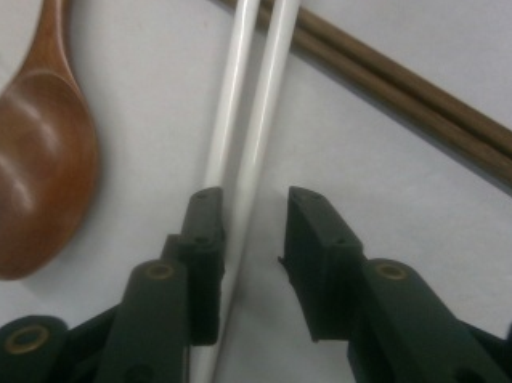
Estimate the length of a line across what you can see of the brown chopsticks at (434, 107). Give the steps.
True size ≈ 1.3 cm
Edge pixels: (421, 128), (445, 92)
Size in pixels = √((445 - 421)² + (128 - 92)²) = 43 px
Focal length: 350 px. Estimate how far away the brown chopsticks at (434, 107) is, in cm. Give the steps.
Distance from the camera = focal length · true size / size in pixels = 350 · 1.3 / 43 = 10.6 cm
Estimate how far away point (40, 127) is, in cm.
10.6
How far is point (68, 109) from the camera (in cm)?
10.8
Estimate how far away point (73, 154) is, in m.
0.107
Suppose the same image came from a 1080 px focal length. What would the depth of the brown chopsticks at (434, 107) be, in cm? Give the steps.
Distance from the camera = focal length · true size / size in pixels = 1080 · 1.3 / 43 = 32.7 cm
